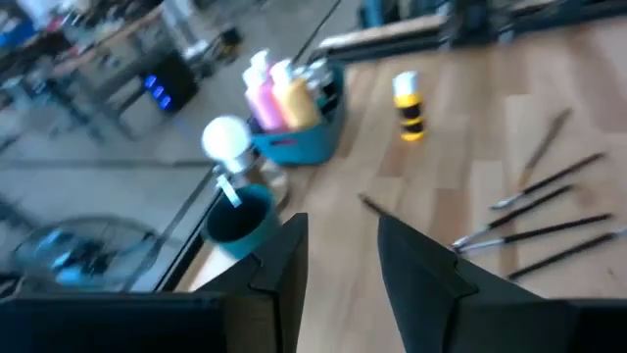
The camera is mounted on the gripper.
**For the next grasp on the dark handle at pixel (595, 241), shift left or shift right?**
right

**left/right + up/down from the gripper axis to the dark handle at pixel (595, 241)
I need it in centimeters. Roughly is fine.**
25 right, then 10 down

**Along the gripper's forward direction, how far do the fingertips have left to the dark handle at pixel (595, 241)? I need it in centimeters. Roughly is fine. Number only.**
16

